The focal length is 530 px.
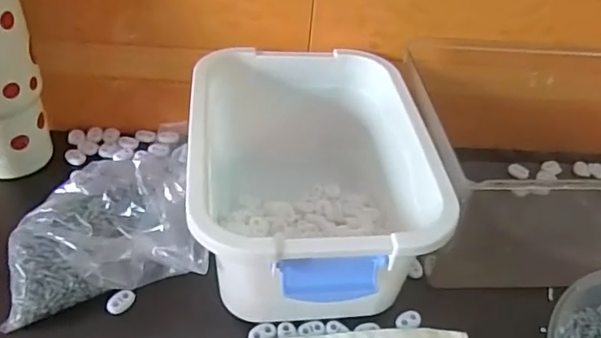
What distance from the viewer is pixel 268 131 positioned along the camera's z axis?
547 mm

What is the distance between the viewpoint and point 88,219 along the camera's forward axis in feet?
1.452

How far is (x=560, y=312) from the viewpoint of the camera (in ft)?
1.386

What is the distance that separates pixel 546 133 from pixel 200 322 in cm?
45.1

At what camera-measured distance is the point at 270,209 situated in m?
0.503

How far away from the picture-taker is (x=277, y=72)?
522 mm

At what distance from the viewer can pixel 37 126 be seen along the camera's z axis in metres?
0.523

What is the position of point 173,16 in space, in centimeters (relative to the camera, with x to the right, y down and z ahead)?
(-12.1, -14.5, 51.0)

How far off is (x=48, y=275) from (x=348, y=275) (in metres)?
0.232

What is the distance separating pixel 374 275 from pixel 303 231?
0.133m

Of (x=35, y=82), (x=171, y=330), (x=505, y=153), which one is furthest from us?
(x=505, y=153)

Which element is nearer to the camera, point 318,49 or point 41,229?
point 41,229

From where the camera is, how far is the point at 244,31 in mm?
526

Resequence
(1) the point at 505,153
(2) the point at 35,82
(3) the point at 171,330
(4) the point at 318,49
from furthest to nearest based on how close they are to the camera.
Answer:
(1) the point at 505,153, (4) the point at 318,49, (2) the point at 35,82, (3) the point at 171,330

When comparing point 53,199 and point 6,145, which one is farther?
point 6,145

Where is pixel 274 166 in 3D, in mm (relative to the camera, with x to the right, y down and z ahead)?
(-27, -2, 561)

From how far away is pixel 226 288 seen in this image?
419 mm

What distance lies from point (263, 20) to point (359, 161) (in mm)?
172

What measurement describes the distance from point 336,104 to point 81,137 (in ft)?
0.919

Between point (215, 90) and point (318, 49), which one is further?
point (318, 49)

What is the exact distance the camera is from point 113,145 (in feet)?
1.888

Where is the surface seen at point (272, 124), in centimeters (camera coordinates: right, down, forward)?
(-2.9, -4.5, 54.5)
